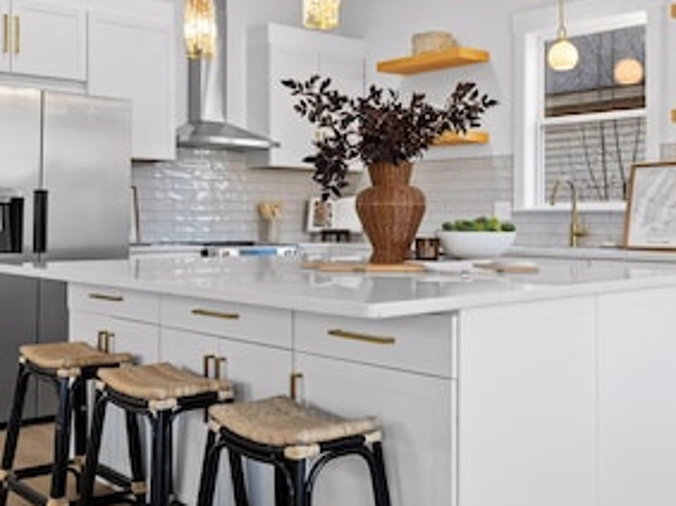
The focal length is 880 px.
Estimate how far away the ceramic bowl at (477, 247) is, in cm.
301.6
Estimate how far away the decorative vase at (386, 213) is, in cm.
284.8
